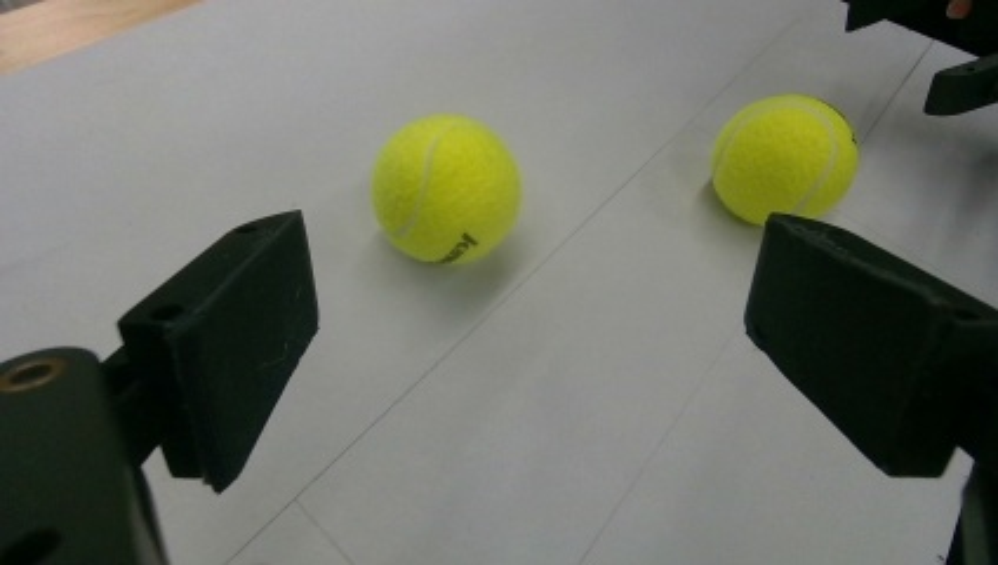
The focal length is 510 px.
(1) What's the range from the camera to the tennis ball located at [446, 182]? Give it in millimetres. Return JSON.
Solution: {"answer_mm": 200}
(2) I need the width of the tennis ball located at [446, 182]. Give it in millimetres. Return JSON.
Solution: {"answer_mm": 61}
